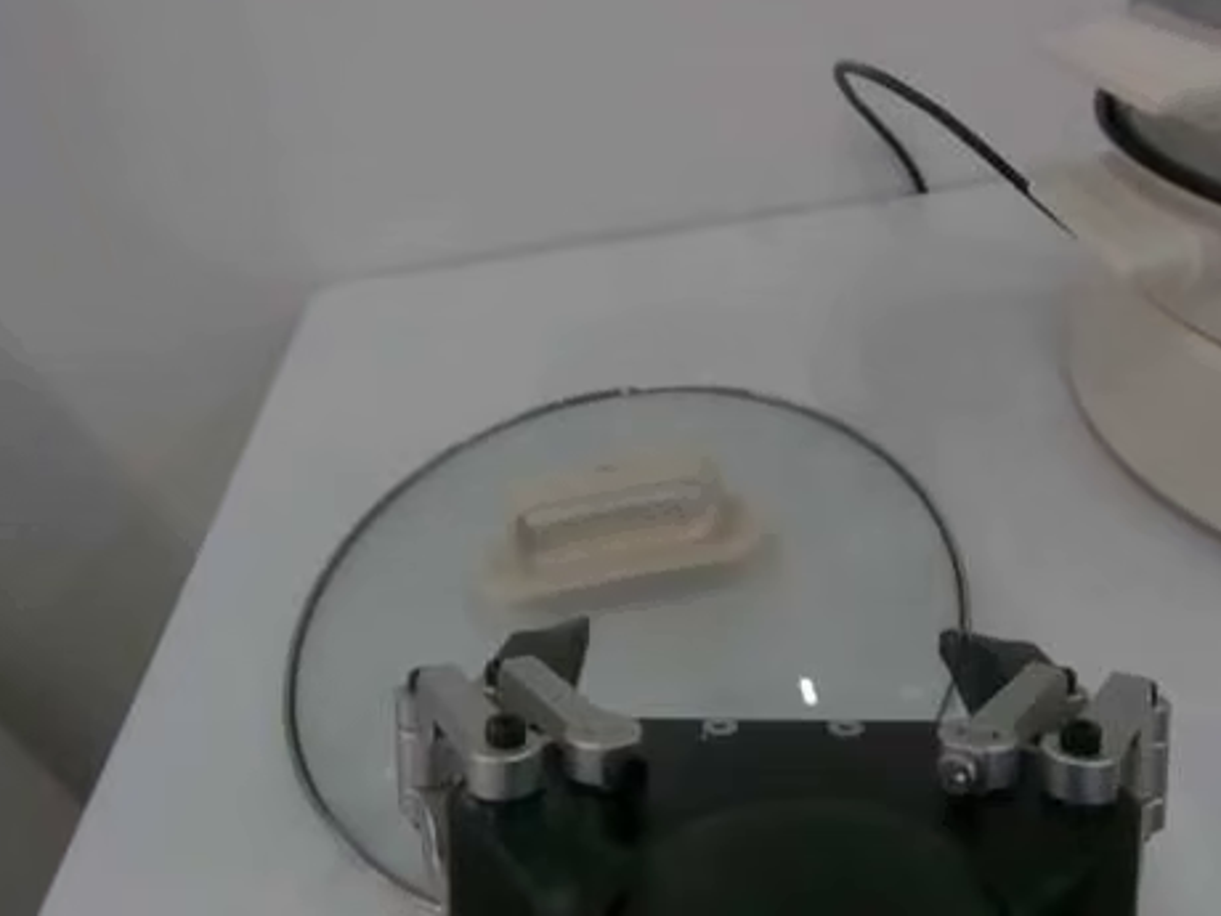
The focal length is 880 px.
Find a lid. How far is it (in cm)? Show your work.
Position in the image: (691, 513)
Edge pixels: (287, 714), (928, 498)
Span in the image = √((928 − 287)² + (714 − 498)²) = 676 px
Real span ≈ 28.1 cm
Distance = focal length × real span ÷ span in the image = 880 × 28.1 ÷ 676 = 36.6 cm
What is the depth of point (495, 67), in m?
0.559
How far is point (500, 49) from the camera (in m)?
0.554
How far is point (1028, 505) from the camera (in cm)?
39.7
